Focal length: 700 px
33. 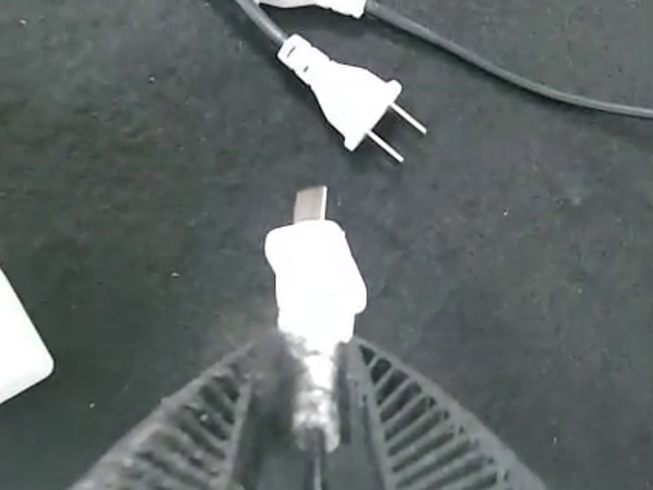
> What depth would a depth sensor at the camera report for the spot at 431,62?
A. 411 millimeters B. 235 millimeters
B.
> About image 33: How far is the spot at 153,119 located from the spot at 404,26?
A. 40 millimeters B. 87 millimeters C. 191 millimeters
B.
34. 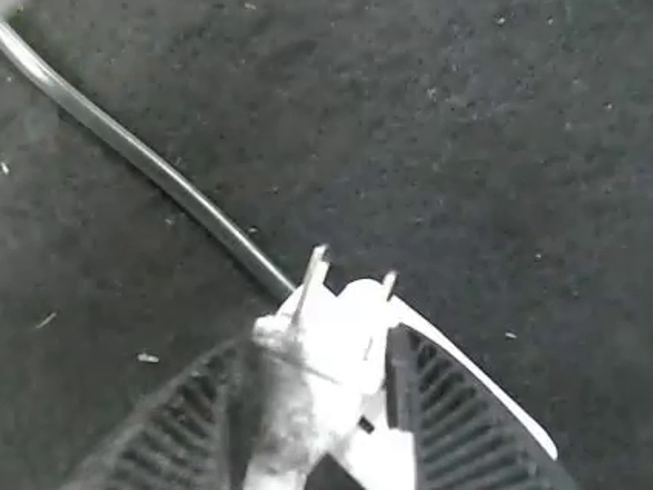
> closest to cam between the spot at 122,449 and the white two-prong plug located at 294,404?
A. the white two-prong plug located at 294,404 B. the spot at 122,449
B.
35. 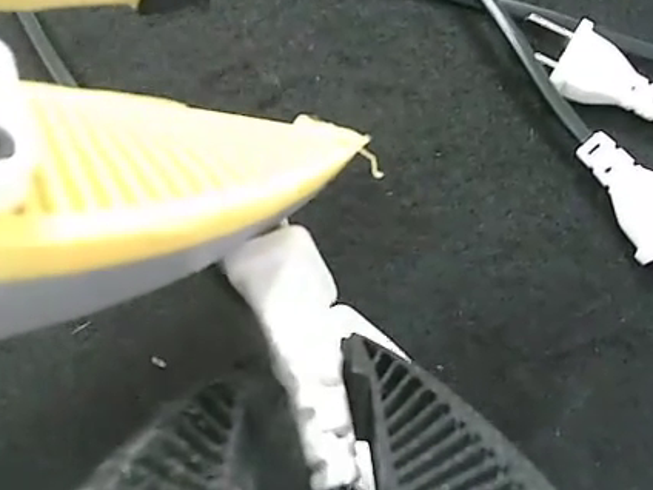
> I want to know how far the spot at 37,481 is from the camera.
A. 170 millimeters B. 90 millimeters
A.
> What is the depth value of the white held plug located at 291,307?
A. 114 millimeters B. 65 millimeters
A.
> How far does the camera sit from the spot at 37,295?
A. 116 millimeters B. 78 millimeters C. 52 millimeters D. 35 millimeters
B.
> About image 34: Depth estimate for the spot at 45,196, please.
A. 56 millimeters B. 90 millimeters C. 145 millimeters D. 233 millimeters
C.
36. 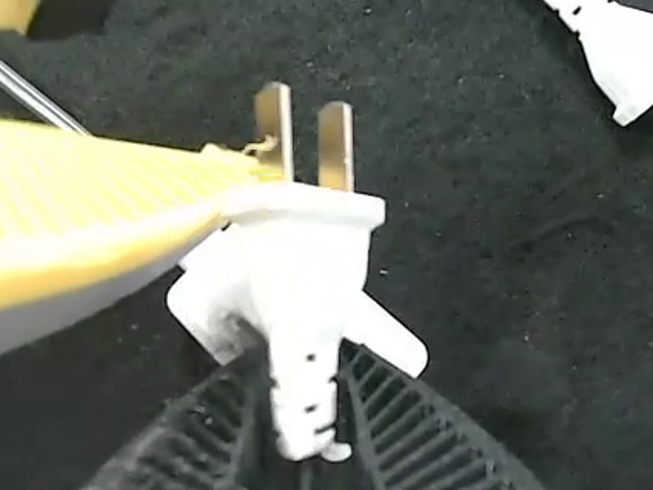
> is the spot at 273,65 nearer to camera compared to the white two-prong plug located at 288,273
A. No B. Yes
A.
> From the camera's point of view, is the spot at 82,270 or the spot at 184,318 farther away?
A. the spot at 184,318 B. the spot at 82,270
A.
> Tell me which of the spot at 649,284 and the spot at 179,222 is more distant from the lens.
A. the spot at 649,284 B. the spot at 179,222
A.
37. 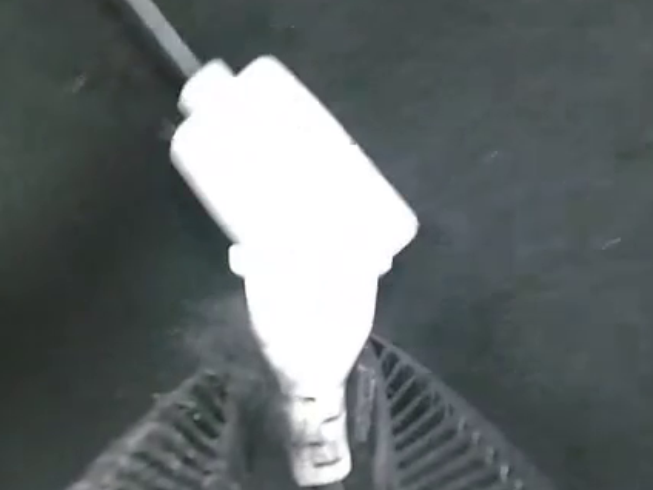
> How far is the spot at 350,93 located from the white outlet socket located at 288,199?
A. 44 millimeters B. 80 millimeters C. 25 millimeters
A.
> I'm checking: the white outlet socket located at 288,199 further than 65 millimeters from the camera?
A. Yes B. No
A.
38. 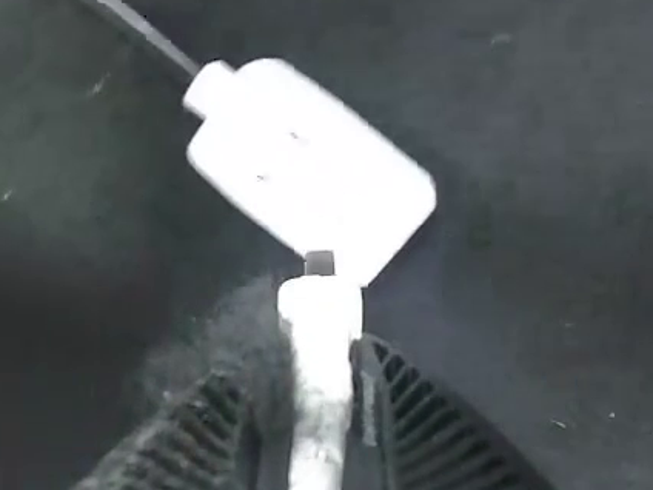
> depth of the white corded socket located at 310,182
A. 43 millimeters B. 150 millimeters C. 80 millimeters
B.
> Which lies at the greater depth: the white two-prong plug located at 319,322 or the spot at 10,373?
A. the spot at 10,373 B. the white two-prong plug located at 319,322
A.
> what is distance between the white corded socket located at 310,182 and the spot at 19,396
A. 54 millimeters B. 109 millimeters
B.
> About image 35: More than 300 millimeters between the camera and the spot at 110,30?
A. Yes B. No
B.
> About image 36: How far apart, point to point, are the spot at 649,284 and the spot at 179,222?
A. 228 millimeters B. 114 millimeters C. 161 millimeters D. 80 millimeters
B.
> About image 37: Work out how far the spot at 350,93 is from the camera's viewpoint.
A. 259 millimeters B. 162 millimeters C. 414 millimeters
B.
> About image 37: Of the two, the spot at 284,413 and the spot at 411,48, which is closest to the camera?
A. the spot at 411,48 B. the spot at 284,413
B.
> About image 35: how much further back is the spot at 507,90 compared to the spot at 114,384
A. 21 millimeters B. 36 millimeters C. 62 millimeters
B.
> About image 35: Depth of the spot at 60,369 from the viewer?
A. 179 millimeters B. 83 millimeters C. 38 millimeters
A.
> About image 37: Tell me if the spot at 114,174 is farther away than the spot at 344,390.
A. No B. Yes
B.
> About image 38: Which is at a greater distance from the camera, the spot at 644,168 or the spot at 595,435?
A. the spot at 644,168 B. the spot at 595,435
B.
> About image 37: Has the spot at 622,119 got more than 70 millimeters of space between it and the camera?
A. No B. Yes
B.
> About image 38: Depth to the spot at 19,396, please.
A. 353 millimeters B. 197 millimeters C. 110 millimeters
B.
